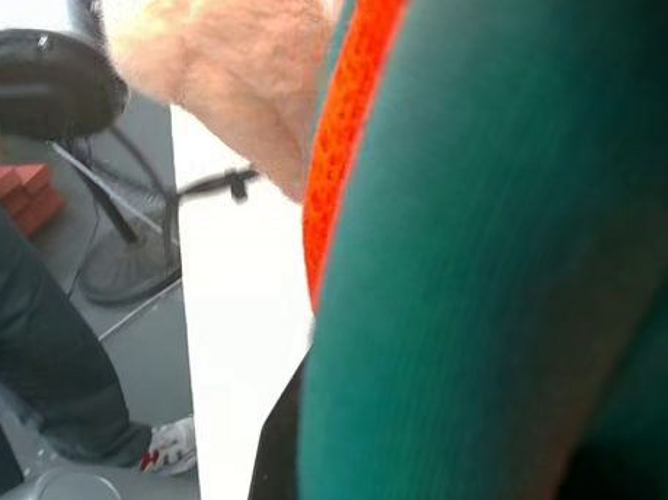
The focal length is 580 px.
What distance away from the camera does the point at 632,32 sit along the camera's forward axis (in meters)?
0.051

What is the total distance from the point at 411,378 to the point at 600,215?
0.024 metres

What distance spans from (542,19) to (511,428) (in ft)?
0.126

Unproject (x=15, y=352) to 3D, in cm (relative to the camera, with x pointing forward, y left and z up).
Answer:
(81.9, 44.6, -14.4)

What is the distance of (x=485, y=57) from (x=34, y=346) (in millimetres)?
915

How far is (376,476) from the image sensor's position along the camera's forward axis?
2.22 inches

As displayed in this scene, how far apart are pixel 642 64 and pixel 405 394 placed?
0.038m

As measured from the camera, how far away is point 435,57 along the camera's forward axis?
0.052 m

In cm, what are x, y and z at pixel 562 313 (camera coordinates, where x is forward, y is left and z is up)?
(5.5, -2.2, -0.6)

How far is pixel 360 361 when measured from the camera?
57mm

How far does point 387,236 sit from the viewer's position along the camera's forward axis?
0.056 m

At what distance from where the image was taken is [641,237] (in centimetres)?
5.5

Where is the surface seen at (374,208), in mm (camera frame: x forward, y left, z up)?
(56, -4, 4)

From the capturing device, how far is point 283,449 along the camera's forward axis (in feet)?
0.226

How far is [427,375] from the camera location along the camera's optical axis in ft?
0.177

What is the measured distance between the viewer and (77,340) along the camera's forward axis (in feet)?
2.948
